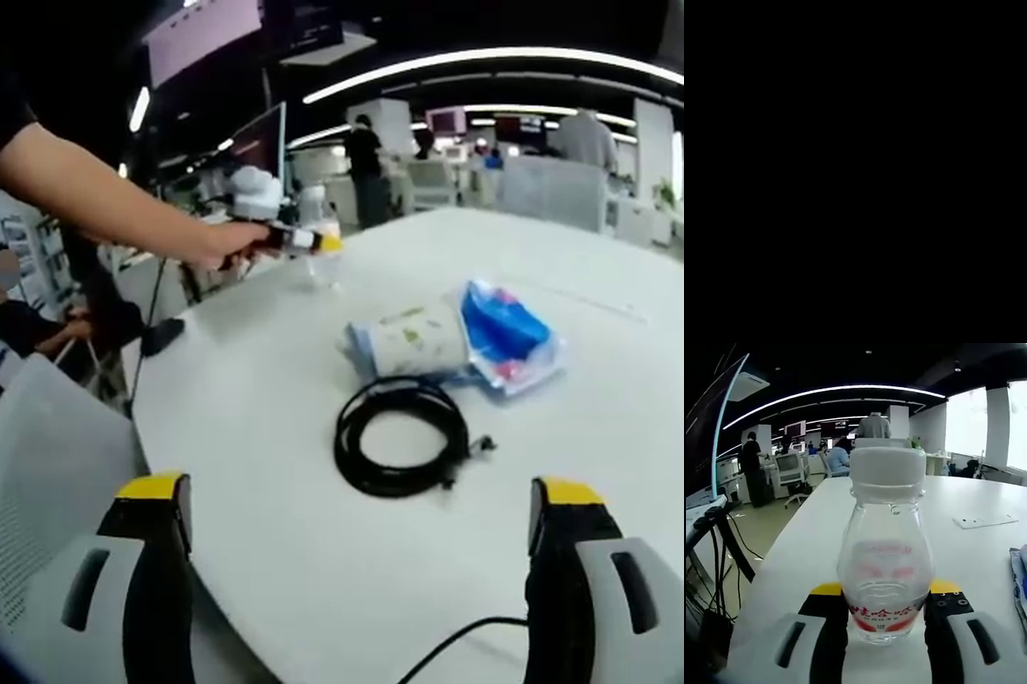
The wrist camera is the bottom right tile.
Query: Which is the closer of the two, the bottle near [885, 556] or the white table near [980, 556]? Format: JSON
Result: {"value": "bottle"}
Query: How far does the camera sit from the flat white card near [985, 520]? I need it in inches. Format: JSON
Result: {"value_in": 12.4}
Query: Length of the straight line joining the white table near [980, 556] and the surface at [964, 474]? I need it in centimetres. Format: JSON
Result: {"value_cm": 242.1}
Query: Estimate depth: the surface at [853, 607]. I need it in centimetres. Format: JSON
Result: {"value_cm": 7.7}
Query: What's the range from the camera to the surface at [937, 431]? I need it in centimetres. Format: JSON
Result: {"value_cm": 365.2}
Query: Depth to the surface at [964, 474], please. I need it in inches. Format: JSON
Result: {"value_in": 76.7}
